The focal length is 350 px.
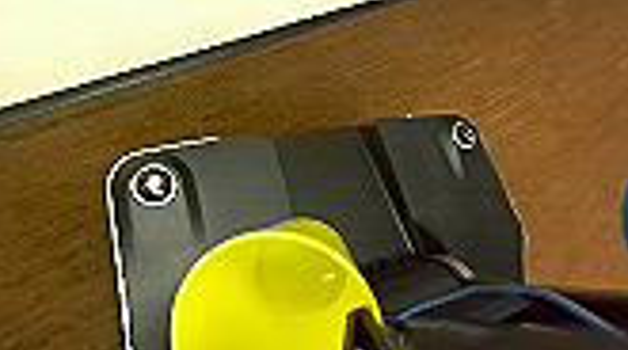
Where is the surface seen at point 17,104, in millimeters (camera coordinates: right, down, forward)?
(-588, -140, 680)

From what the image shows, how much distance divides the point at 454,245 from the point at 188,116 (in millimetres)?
607

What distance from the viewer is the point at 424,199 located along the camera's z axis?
1.903ft

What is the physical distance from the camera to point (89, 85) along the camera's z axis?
2.402 ft

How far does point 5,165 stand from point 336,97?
1.905ft

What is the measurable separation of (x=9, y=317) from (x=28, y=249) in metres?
0.15

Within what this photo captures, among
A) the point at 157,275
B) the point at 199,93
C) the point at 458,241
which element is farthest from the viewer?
the point at 199,93

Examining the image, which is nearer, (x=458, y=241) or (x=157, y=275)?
(x=157, y=275)

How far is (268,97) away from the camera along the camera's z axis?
0.77 meters

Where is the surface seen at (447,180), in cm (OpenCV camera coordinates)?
(23.6, 1.0, 61.2)

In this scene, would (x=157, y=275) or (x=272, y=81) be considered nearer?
(x=157, y=275)

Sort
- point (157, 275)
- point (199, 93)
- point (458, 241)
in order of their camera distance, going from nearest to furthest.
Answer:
point (157, 275) → point (458, 241) → point (199, 93)

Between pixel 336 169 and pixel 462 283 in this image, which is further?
pixel 336 169

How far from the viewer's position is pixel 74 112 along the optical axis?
718 millimetres

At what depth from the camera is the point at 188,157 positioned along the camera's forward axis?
470mm

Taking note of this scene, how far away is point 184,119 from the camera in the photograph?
0.72 meters

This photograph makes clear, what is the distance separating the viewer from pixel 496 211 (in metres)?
0.63

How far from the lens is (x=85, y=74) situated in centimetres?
70.7

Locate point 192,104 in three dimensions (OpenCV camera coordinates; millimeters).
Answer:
(-285, -165, 806)

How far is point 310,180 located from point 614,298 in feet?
1.32

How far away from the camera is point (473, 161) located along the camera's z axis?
650mm

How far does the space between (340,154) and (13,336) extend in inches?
23.48

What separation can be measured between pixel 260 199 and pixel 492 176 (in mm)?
451
